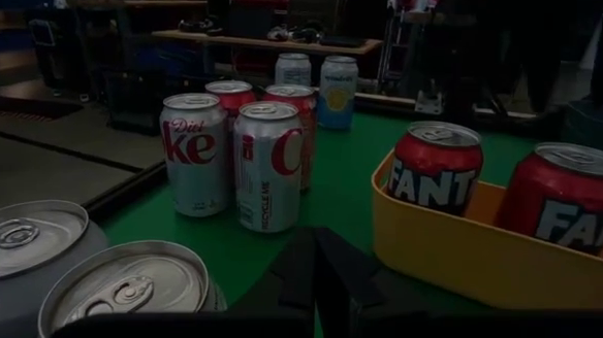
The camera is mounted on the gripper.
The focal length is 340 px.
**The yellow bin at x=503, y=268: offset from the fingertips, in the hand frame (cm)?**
14.6 cm right; 8.0 cm down; 10.5 cm forward.

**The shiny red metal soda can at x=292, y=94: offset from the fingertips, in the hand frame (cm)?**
0.0 cm left; 2.5 cm up; 27.9 cm forward.

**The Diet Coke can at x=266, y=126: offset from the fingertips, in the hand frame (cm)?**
2.4 cm left; 0.5 cm up; 19.4 cm forward.

